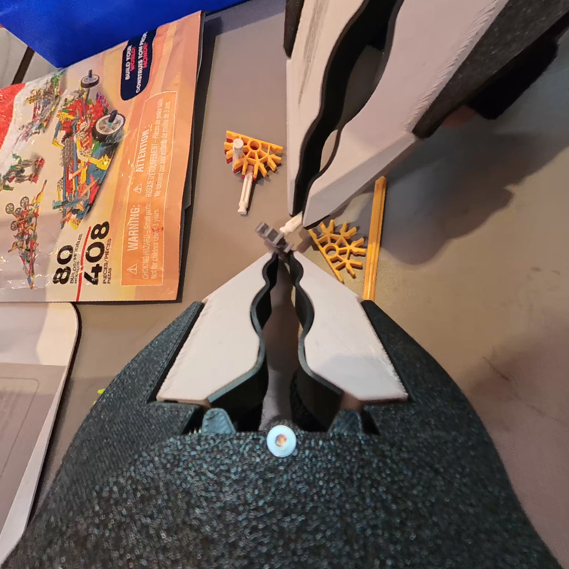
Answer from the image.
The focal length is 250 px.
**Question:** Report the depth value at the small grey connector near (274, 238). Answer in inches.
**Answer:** 5.4 inches

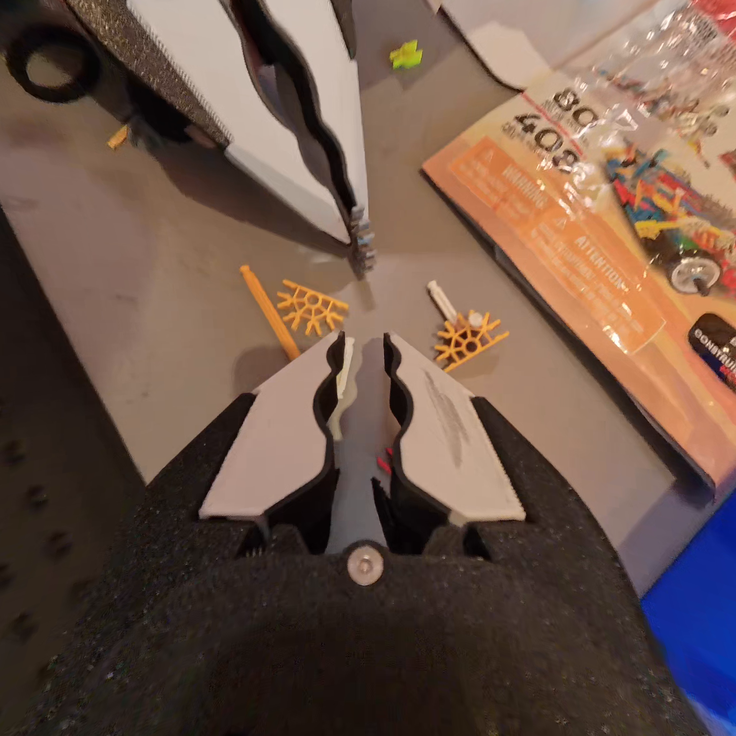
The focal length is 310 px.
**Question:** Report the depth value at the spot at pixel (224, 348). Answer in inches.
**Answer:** 6.5 inches

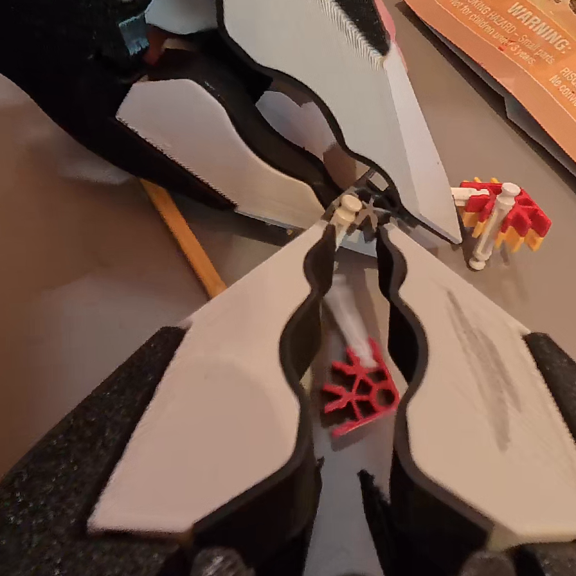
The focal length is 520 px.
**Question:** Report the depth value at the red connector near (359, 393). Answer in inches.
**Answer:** 6.3 inches

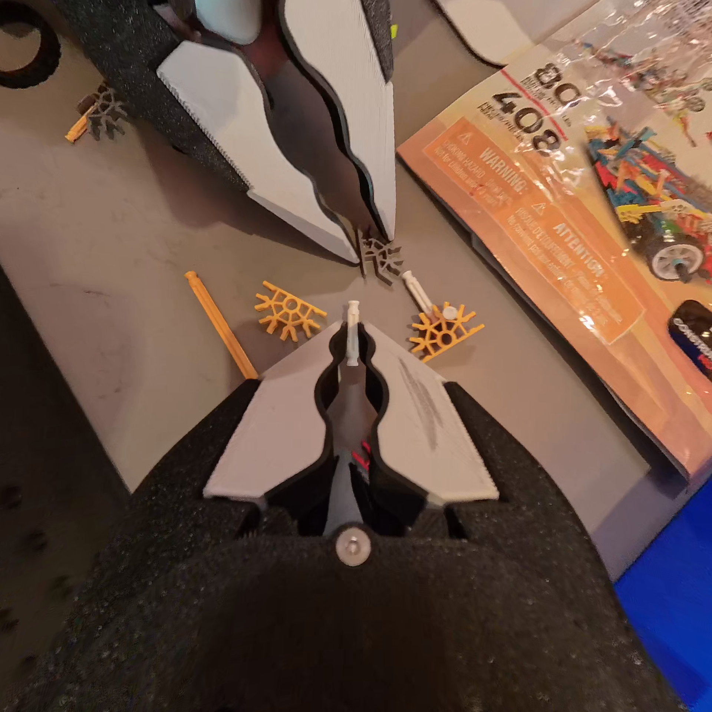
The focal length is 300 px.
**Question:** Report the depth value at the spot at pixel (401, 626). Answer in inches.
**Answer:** 1.7 inches

